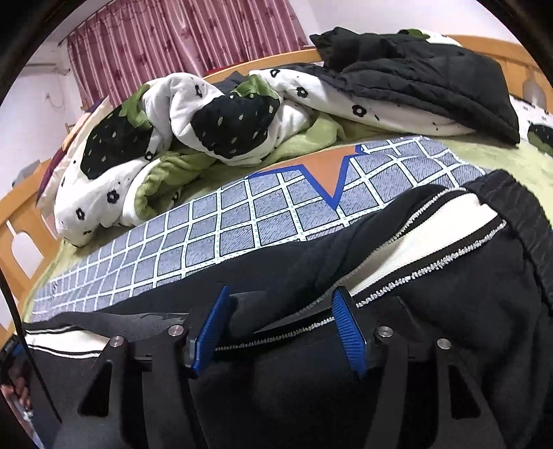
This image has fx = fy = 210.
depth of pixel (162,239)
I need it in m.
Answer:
About 0.255 m
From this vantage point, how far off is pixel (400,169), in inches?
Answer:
About 7.6 in
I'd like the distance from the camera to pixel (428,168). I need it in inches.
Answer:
About 7.0 in
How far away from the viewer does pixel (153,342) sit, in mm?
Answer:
About 66 mm
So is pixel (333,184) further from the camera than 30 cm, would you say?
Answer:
No
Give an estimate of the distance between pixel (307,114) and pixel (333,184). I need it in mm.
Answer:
About 259 mm
